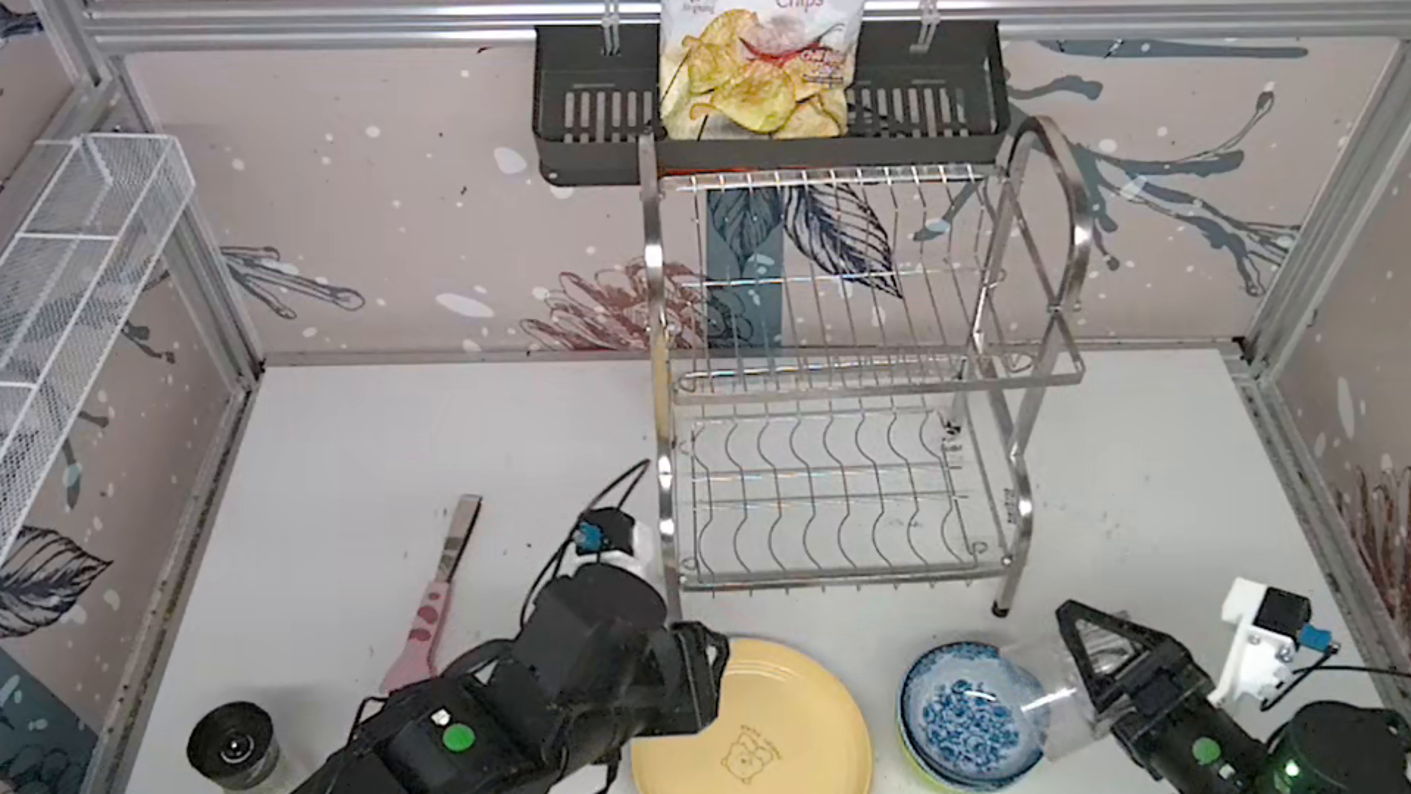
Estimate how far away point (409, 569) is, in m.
1.053
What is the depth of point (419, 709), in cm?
54.5
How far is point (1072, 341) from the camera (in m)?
0.791
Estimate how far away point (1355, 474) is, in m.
1.112
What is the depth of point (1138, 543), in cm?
107.1
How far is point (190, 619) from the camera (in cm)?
103.2
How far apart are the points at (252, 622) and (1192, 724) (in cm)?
81.0
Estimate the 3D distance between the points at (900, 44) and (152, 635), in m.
0.915
